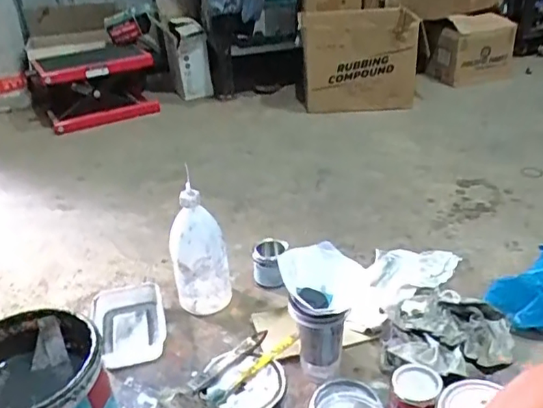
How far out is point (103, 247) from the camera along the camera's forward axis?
3.818 ft

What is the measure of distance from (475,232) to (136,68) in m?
1.205

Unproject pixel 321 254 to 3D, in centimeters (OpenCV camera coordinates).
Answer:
(7.3, 7.4, 79.6)

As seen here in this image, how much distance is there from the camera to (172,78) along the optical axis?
2.206 metres

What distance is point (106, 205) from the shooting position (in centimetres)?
130.8

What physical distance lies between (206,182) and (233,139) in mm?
239

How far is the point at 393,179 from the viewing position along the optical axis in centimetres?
138.2

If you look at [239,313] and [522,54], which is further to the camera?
[522,54]

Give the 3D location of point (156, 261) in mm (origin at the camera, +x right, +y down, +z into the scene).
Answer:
(-241, 122, 1136)

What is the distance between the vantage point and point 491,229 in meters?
1.177

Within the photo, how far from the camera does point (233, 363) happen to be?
2.248ft

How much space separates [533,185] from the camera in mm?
1255

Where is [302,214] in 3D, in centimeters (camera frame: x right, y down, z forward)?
(7.1, 2.4, 122.5)

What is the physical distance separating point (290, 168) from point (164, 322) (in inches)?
25.65

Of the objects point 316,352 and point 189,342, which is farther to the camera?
point 189,342

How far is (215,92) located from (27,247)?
1157 millimetres

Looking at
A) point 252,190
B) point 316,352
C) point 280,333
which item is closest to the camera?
point 316,352

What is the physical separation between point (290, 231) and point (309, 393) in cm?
45.6

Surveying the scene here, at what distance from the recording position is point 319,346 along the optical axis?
30.88 inches

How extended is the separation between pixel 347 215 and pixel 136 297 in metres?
0.540

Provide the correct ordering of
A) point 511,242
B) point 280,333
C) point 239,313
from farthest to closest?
point 511,242
point 239,313
point 280,333

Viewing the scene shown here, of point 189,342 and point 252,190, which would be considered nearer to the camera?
point 189,342

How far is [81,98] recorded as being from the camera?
70.86 inches
